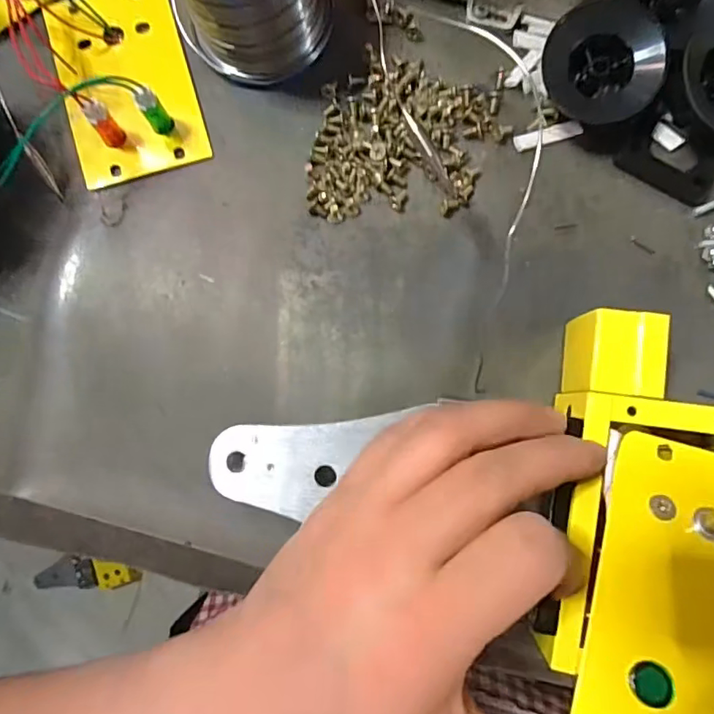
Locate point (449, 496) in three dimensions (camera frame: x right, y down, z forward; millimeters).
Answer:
(27, 40, 151)

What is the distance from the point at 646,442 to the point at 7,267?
0.272 m

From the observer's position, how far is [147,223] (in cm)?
23.9

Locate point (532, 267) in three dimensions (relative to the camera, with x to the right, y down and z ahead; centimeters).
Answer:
(7.8, -4.0, 23.2)

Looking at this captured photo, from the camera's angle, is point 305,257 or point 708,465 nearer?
point 708,465

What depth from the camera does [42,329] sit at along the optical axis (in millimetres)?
232

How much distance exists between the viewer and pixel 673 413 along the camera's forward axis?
0.184 meters

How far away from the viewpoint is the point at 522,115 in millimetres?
236

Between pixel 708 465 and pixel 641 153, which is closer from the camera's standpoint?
pixel 708 465

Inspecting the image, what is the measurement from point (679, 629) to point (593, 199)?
172 mm

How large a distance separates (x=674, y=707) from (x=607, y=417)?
0.280 ft

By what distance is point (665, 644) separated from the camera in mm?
149

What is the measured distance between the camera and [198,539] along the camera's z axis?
0.219 m

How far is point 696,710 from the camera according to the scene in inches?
5.61

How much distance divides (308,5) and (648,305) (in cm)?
19.8

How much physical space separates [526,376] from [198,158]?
179mm

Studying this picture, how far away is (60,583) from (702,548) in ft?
3.705

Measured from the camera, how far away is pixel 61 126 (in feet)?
0.801

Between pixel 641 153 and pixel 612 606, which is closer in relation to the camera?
pixel 612 606

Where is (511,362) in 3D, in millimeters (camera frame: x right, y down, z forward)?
(68, 3, 229)

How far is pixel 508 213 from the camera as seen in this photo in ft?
0.766
